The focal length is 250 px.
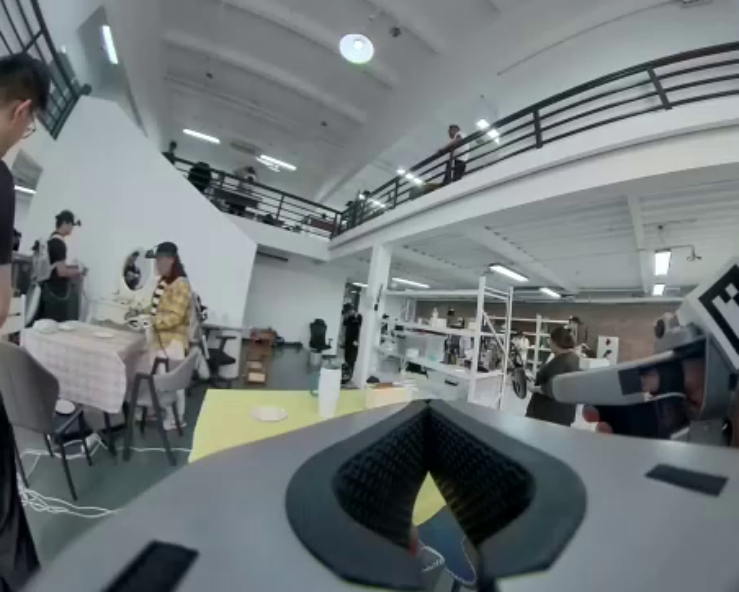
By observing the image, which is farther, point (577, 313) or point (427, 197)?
point (577, 313)

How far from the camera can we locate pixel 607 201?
5.593 ft

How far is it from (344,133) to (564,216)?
6.42 meters

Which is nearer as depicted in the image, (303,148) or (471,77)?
(471,77)

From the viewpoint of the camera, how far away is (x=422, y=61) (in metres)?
3.73

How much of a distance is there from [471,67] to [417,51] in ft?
4.75

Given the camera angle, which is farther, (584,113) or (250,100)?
(250,100)

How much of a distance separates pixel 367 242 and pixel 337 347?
414.8 cm

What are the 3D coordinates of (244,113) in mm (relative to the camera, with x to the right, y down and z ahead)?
(-3855, -5111, 5947)

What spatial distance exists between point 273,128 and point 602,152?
8168mm

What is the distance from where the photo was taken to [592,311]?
491.8 centimetres

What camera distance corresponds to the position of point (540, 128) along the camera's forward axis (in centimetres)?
184.7

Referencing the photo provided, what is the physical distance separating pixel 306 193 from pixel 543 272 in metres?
8.50

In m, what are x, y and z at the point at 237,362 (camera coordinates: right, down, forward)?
(-1.950, 0.975, 3.530)

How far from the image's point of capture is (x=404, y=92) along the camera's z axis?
14.660 ft

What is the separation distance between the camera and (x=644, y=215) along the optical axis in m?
1.55

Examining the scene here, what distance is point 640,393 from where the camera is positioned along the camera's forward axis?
10.1 centimetres

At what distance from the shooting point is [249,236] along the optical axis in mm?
5173

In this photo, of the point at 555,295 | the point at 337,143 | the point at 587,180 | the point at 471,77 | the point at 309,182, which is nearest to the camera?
the point at 587,180

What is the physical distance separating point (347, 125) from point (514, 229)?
5.59 meters

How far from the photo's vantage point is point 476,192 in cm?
236.0

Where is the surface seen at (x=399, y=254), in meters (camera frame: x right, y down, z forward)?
(0.607, -0.858, 4.989)

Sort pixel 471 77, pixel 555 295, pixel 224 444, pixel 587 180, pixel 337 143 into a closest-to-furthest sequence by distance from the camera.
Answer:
pixel 224 444, pixel 587 180, pixel 471 77, pixel 555 295, pixel 337 143
